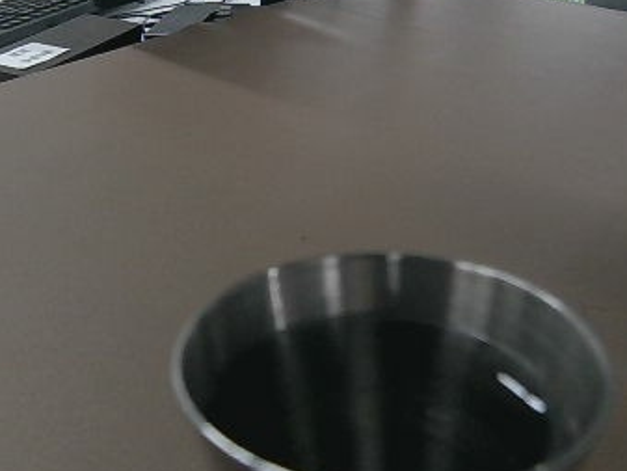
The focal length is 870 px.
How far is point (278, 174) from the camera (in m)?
0.622
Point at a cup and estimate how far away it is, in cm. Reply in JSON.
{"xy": [387, 412], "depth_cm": 11.5}
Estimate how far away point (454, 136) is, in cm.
71.0
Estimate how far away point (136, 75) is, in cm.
78.9
